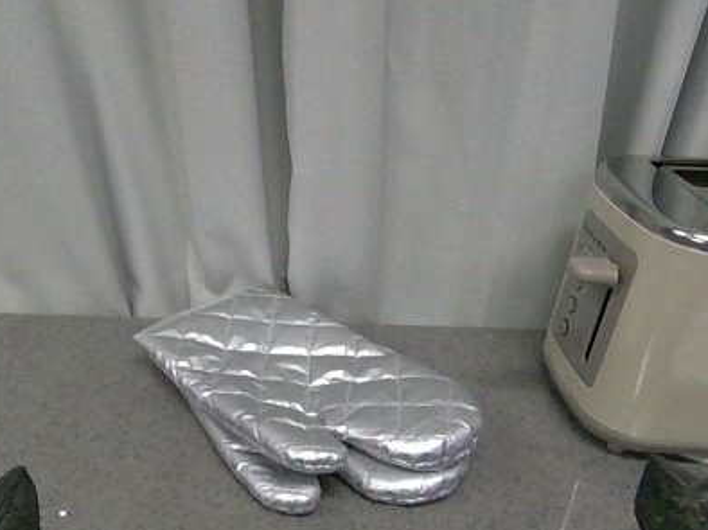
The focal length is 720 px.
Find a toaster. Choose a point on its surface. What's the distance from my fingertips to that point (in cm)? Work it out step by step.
Where the fingertips would meet: at (334, 482), depth ≈ 10.2 cm
Toaster: at (690, 342), depth ≈ 47.3 cm
Ahead = object depth − fingertip depth = 47.3 − 10.2 = 37.1 cm
Right of the fingertips ≈ 27.5 cm
Down from the fingertips ≈ -2.5 cm
Straight-line distance = √(ahead² + right² + down²) = √(37.1² + 27.5² + (-2.5)²) = 46.2 cm
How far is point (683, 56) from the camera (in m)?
0.553
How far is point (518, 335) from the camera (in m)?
0.688
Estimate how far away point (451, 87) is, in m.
0.573
